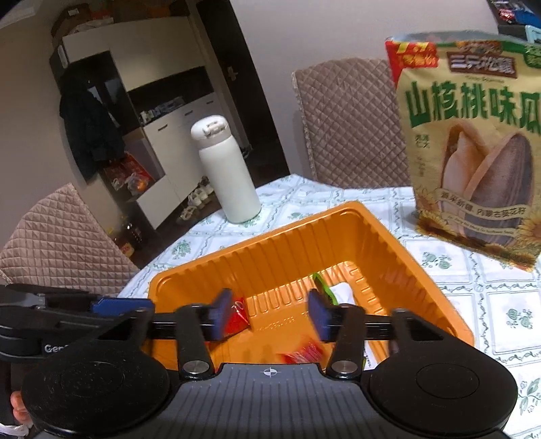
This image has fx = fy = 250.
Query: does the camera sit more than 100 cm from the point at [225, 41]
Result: Yep
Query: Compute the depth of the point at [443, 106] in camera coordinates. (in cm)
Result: The point at [443, 106] sits about 17 cm away.
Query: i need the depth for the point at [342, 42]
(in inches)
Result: Roughly 32 in from the viewpoint.
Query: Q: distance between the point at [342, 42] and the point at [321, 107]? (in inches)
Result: About 14 in apart.
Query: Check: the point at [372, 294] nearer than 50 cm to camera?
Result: Yep
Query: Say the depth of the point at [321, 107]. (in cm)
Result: About 87 cm from the camera.
